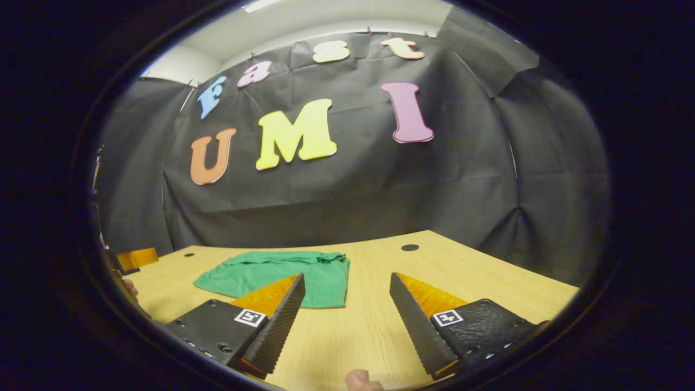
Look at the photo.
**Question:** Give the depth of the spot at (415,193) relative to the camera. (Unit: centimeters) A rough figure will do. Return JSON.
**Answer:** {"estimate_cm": 60}

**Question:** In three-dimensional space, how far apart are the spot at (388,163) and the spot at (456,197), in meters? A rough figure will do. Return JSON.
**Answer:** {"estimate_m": 0.30}

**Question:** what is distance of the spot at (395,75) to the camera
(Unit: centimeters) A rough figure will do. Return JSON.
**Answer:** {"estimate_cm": 55}

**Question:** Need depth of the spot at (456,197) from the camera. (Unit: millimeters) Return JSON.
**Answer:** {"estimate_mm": 568}

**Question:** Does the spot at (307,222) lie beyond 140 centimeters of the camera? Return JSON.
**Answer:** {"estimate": false}

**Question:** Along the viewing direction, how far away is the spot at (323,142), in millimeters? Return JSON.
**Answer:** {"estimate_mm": 600}

